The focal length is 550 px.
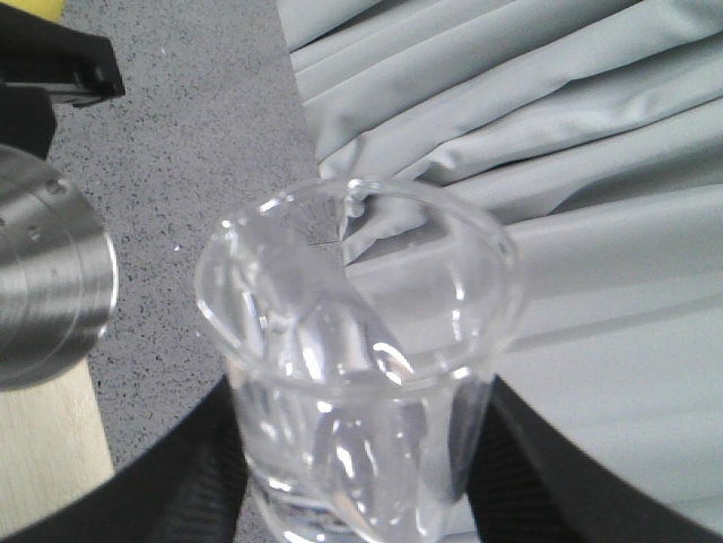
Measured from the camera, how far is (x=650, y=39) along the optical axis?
1.435 ft

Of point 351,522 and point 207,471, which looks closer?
point 207,471

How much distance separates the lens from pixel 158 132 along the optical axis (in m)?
0.378

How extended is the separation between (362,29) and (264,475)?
0.529m

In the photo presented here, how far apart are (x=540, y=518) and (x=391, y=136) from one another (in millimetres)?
492

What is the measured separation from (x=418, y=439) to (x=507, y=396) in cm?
1.8

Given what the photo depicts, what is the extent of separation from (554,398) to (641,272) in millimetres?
143

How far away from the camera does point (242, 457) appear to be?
0.102m

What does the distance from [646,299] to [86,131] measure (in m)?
0.469

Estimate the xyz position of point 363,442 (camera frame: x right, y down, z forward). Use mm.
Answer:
(0, 32, 97)

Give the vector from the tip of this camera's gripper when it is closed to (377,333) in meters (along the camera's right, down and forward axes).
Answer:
(0.002, -0.013, 0.027)

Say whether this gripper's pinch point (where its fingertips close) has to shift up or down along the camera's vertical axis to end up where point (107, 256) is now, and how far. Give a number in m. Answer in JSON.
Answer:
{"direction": "up", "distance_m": 0.033}

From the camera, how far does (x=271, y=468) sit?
106 mm

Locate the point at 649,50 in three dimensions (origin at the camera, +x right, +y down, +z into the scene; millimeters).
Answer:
(225, -166, 444)

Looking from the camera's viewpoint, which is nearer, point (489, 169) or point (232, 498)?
point (232, 498)

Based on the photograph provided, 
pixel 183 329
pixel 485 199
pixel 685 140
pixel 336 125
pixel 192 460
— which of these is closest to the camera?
pixel 192 460

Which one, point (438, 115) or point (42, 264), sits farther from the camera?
point (438, 115)

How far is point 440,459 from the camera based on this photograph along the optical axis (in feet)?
0.359

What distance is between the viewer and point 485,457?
10.1cm

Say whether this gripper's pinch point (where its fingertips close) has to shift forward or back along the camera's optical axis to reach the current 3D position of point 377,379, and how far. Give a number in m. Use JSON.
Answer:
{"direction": "forward", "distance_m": 0.023}

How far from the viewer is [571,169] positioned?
468 millimetres

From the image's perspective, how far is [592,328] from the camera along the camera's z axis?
0.533m

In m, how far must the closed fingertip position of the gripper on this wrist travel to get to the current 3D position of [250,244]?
0.050

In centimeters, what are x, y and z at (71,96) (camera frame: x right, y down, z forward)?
(-8.9, -4.9, 16.8)

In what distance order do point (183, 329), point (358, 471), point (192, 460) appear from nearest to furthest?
point (192, 460), point (358, 471), point (183, 329)

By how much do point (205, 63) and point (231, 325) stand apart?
14.08 inches

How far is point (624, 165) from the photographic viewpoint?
45.5 centimetres
